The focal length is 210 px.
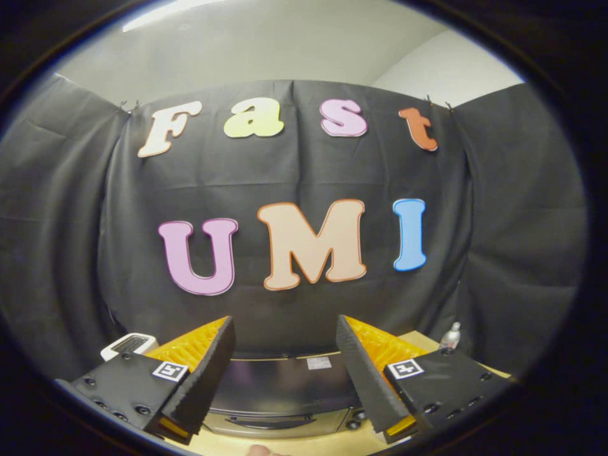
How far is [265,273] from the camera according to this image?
2.040ft

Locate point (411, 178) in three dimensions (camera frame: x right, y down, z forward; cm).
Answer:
(43.9, -23.4, 74.5)

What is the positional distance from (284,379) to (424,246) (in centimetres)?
72.2

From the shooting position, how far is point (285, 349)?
2.048 feet

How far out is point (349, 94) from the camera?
0.77m

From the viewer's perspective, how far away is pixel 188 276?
592mm

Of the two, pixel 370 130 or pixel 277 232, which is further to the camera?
pixel 370 130

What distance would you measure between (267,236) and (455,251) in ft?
2.70

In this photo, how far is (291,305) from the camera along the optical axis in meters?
0.63

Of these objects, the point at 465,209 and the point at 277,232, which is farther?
the point at 465,209

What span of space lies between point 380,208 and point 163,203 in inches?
30.34

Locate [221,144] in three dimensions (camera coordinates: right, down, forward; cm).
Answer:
(-29.3, -35.6, 66.0)

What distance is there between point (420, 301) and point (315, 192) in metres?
0.65

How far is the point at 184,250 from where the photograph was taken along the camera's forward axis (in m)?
0.60

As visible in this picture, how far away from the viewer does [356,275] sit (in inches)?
25.95

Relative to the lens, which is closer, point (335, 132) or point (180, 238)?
point (180, 238)

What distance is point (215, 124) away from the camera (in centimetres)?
67.0

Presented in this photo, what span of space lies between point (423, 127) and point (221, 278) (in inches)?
46.71

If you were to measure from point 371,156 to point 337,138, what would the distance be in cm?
15.0

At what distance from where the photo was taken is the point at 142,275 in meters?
0.57

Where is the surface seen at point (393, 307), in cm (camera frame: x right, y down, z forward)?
(35.2, 34.5, 69.5)
